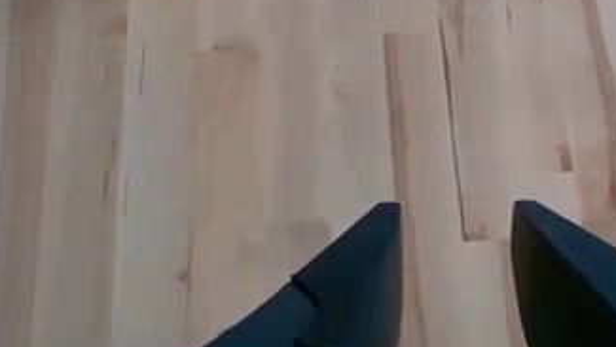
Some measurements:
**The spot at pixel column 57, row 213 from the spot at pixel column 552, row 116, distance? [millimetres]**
About 337 millimetres.

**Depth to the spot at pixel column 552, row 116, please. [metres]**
Estimated at 0.431 metres.

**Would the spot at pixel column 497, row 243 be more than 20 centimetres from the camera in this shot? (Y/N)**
Y.

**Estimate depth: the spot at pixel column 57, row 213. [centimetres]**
Approximately 41.4 centimetres.

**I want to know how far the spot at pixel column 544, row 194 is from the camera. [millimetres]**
Roughly 418 millimetres.

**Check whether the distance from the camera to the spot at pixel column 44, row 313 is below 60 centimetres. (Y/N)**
Y.

